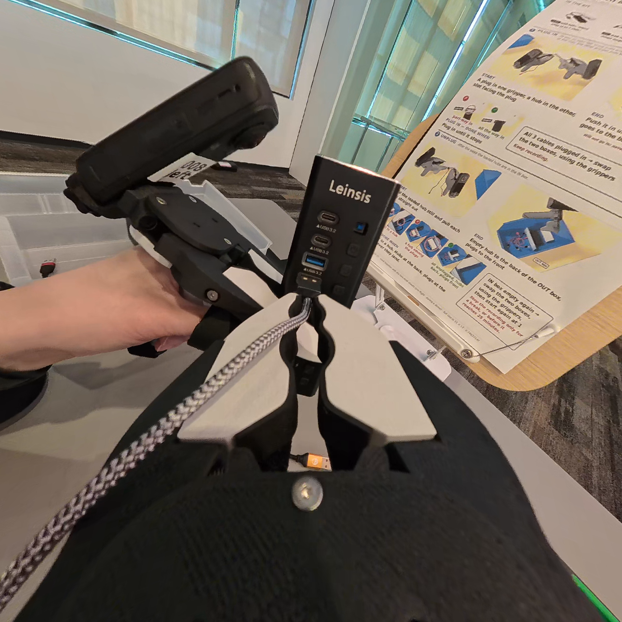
**Question:** Please identify which of the hub located at (339, 232) and the surface at (293, 90) is nearest the camera.
**Answer:** the hub located at (339, 232)

**Question:** In terms of depth, which comes first from the camera: the wooden board located at (556, 362) or the surface at (546, 411)?
**Answer:** the wooden board located at (556, 362)

**Question:** camera to the surface at (542, 105) distance pls
Give it in meters.
**Answer:** roughly 0.299m

**Question:** Depth of the orange usb plug located at (314, 461) from the viewer? Give it in meters.
**Answer:** roughly 0.299m

**Question:** what is distance of the surface at (12, 311) to the camera
Give it in meters.
**Answer:** roughly 0.144m

**Question:** Determine whether the surface at (400, 153) or the surface at (108, 37) is closer to the camera.
**Answer:** the surface at (400, 153)

